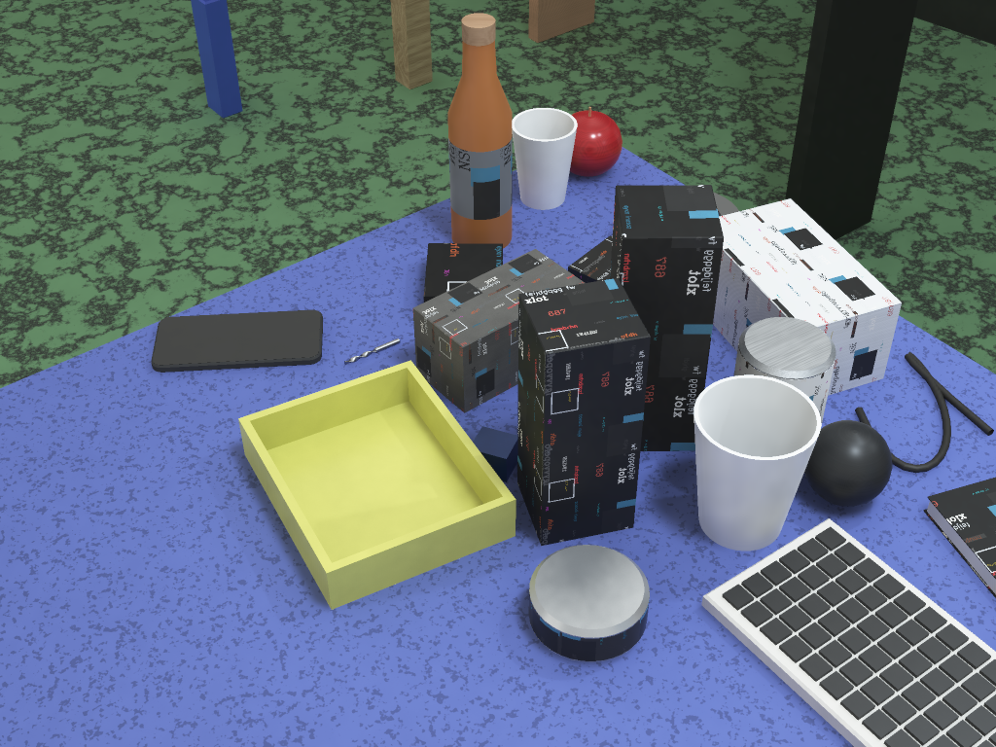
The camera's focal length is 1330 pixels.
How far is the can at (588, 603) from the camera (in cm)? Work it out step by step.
Real span ≈ 8.3 cm
Opposite edges: (529, 603), (648, 603)
Apparent span = 648 - 529 = 119 px
Distance = focal length · real span / apparent span = 1330 · 8.3 / 119 = 92.8 cm
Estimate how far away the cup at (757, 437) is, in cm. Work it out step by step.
Real span ≈ 13.1 cm
Opposite edges: (757, 375), (757, 549)
Apparent span = 549 - 375 = 174 px
Distance = focal length · real span / apparent span = 1330 · 13.1 / 174 = 100.1 cm
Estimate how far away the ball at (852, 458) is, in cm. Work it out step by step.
Real span ≈ 6.5 cm
Opposite edges: (835, 504), (866, 424)
Apparent span = √((866 - 835)² + (504 - 424)²) = 86 px
Distance = focal length · real span / apparent span = 1330 · 6.5 / 86 = 100.5 cm
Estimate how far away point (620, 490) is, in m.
0.996
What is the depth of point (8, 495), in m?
1.058
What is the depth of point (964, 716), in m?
0.880
